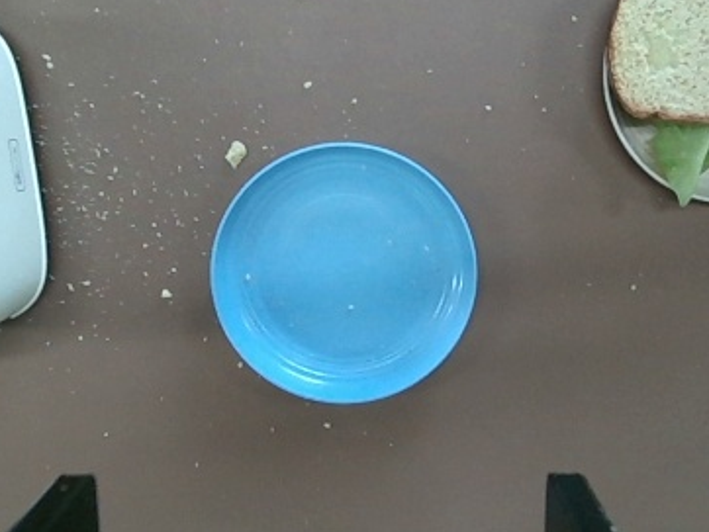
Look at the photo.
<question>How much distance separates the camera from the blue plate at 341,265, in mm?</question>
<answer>That's 584 mm.</answer>
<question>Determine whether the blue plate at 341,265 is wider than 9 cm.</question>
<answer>Yes.</answer>
